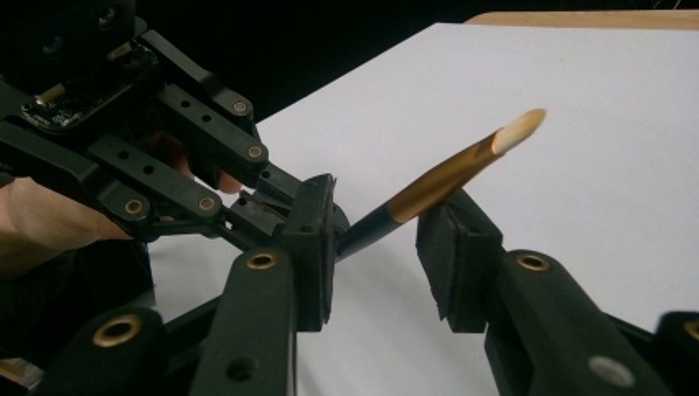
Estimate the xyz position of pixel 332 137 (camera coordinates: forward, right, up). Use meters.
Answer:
(0.380, -0.018, 0.063)

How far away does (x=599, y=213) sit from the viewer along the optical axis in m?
0.202

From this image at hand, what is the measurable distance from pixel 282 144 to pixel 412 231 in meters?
0.221

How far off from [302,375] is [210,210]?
11.0 cm

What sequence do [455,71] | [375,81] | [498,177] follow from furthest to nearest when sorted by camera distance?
[375,81] > [455,71] > [498,177]

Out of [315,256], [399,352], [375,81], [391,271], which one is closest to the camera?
[315,256]

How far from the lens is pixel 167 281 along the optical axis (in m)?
0.283

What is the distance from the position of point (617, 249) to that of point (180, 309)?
273 mm

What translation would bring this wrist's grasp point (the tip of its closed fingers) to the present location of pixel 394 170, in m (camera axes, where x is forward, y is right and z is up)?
(0.187, 0.029, 0.029)

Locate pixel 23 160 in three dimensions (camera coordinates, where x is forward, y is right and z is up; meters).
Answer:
(0.111, -0.102, 0.012)

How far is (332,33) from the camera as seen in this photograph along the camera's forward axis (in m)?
0.882

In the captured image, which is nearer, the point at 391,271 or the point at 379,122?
the point at 391,271

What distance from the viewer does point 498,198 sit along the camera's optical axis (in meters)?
0.237

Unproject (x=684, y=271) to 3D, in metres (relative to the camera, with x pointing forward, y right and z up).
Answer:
(0.163, 0.154, -0.034)

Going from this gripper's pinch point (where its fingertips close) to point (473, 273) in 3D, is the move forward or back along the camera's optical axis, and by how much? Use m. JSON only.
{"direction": "back", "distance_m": 0.044}

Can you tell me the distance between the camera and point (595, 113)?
0.270 m

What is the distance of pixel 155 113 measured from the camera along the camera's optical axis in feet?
0.473

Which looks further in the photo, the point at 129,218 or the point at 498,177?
the point at 498,177

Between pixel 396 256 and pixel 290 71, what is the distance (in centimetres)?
77.4

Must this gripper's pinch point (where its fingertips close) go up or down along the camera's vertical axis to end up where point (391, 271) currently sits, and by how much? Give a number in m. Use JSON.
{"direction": "down", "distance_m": 0.039}

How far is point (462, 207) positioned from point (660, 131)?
24.4 centimetres

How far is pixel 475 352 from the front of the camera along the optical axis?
0.547 ft

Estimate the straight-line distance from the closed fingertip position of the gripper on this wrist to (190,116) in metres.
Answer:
0.086

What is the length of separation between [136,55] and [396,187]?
19.2 cm

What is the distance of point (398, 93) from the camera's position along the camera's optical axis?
411 millimetres

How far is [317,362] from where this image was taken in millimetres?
190

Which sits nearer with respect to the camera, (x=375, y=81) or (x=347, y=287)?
(x=347, y=287)
